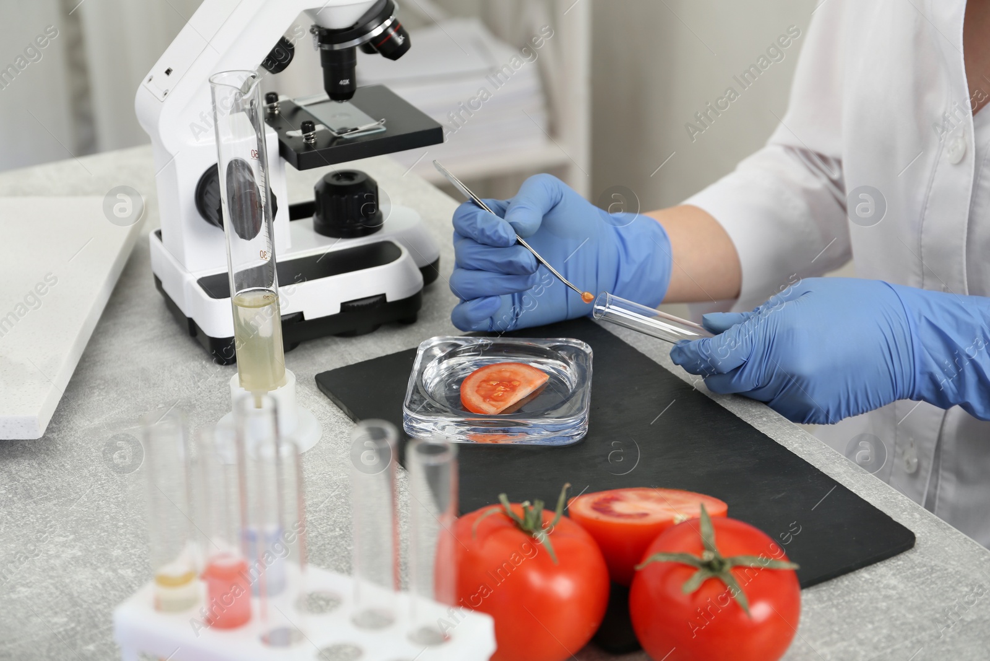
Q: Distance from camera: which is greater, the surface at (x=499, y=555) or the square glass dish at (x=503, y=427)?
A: the square glass dish at (x=503, y=427)
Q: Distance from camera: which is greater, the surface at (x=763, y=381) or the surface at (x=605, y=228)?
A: the surface at (x=605, y=228)
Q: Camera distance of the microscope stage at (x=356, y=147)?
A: about 852 millimetres
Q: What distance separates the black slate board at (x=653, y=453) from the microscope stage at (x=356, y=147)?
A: about 266 millimetres
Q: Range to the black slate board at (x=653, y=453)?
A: about 745 millimetres
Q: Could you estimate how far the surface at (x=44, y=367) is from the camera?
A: about 788 millimetres
